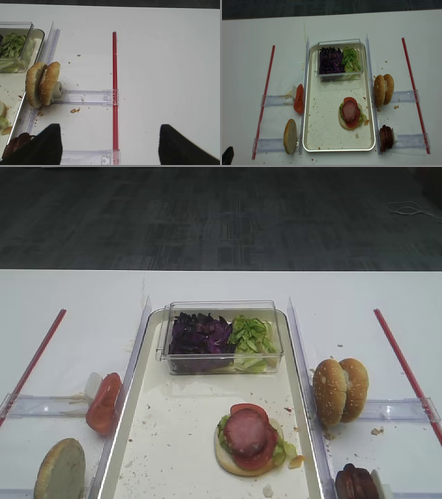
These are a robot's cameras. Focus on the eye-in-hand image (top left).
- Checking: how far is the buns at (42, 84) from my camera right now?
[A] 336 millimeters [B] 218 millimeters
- [A] 336 millimeters
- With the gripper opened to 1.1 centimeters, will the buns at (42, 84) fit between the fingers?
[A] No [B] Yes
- [A] No
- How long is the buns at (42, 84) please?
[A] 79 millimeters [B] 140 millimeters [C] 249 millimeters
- [A] 79 millimeters
